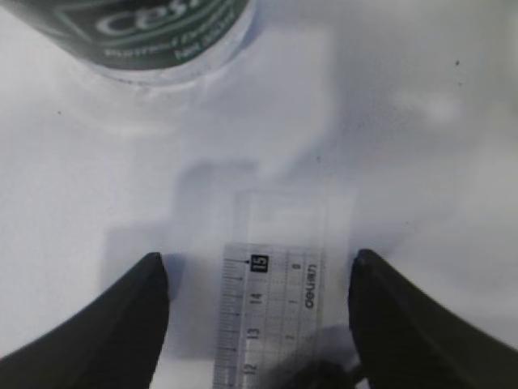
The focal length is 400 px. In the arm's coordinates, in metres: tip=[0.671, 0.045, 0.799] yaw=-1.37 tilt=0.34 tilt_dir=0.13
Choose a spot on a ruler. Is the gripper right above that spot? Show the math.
Ruler: pixel (271, 308)
Spot straight below the gripper: (256, 257)
Offset right in the image ~ 0.005 m
Offset up in the image ~ -0.015 m
Image right, in the arm's axes = (cos(yaw), sin(yaw)) = (cos(-1.37), sin(-1.37)) = (0.199, -0.980)
Image up, in the arm's axes = (-sin(yaw), cos(yaw)) = (0.980, 0.199)
Move = offset right * image right + offset up * image up = 0.005 * (0.199, -0.980) + (-0.015) * (0.980, 0.199) = (-0.014, -0.008) m
Target = tip + move = (0.671, 0.045) + (-0.014, -0.008) = (0.657, 0.037) m
Length of the move = sqrt((-0.014)**2 + (-0.008)**2) = 0.016 m
Lined up (within 0.02 m)? 0.016 < 0.02, so yes
